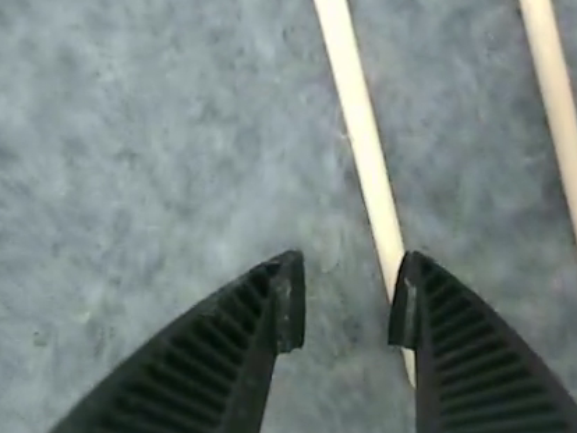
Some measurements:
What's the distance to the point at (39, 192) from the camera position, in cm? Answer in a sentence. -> In this image, the depth of the point at (39, 192) is roughly 13.9 cm.
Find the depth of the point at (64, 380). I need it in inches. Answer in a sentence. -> In camera coordinates, the point at (64, 380) has a depth of 6.1 in.
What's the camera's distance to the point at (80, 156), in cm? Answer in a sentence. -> From where the picture was taken, the point at (80, 156) is about 13.8 cm away.
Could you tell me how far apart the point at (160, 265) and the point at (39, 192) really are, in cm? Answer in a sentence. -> The actual distance between the point at (160, 265) and the point at (39, 192) is close to 3.0 cm.
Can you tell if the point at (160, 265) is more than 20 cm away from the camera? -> no
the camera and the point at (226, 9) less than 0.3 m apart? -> yes
